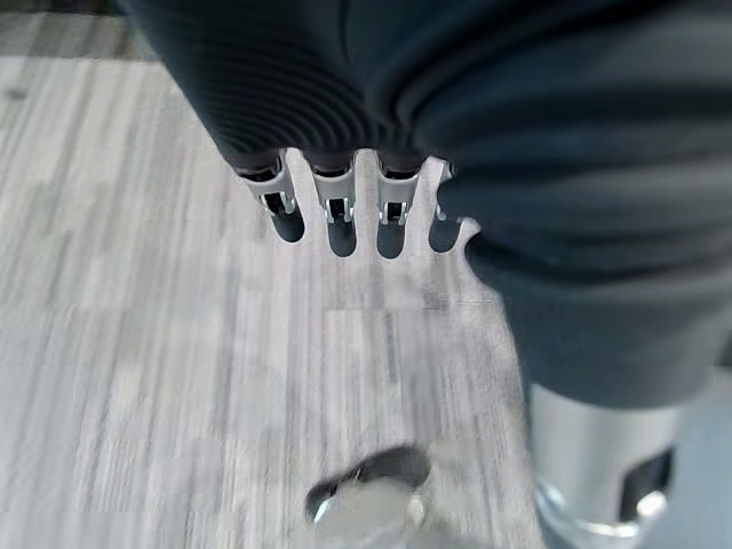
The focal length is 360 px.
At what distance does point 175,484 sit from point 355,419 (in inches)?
9.26

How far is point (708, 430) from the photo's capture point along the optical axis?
0.378 meters

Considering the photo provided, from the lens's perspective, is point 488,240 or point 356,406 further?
point 356,406

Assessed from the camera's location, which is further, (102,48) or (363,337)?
(102,48)

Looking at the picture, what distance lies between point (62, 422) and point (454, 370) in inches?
20.71

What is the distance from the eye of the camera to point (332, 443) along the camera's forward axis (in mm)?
487

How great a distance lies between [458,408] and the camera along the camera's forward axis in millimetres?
527

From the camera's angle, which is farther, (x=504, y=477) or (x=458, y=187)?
(x=504, y=477)

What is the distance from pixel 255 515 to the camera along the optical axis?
0.448m

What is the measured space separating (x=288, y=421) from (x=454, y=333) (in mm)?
279

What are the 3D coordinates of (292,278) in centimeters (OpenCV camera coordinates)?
(-13.1, -2.8, 56.4)

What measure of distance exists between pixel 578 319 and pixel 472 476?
1.663 ft

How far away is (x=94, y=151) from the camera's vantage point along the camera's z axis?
597 mm

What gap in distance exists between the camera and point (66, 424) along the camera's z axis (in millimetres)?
450

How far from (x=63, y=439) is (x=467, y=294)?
589mm

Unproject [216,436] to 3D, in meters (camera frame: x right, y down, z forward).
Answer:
(-0.208, 0.184, 0.472)

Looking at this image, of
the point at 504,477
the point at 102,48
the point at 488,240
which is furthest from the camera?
the point at 102,48

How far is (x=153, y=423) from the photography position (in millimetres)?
466

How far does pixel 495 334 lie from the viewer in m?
0.575

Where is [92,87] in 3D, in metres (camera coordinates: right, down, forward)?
(-0.511, -0.378, 0.643)

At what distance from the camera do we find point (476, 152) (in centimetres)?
6.0

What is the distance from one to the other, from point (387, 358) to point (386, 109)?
0.494 metres

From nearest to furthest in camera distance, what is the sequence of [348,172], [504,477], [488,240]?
[488,240] < [348,172] < [504,477]
